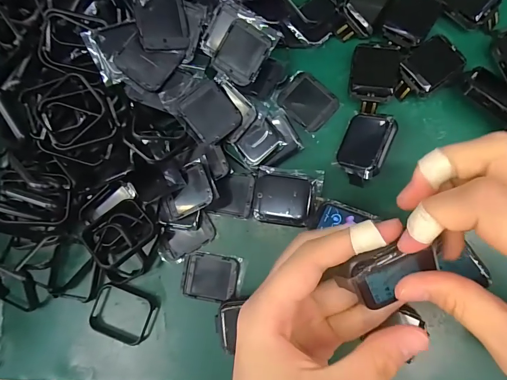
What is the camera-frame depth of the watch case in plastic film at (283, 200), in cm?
24.7
